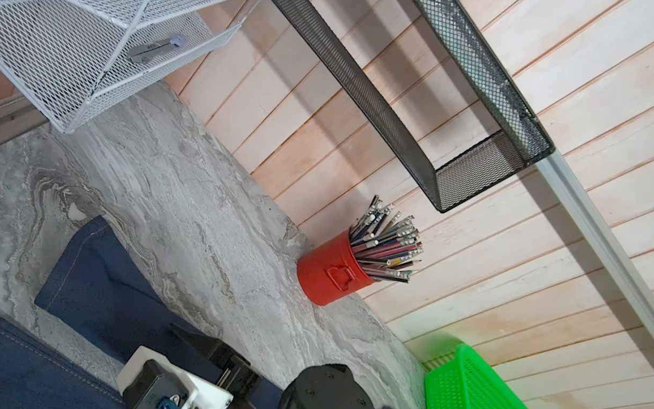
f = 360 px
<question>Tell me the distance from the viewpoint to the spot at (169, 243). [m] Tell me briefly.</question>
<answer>The range from the camera to the spot at (169, 243) is 0.442 m.</answer>
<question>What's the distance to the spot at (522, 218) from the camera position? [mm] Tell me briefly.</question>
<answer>Seen from the camera, the spot at (522, 218) lies at a depth of 663 mm.</answer>
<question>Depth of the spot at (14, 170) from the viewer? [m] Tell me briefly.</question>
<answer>The spot at (14, 170) appears at a camera distance of 0.328 m.</answer>
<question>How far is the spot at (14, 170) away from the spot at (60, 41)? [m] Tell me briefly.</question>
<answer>Taking depth into account, the spot at (14, 170) and the spot at (60, 41) are 0.143 m apart.</answer>
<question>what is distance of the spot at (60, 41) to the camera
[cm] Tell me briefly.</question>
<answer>The distance from the camera to the spot at (60, 41) is 29.3 cm.</answer>
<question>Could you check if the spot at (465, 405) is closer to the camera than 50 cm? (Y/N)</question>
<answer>N</answer>
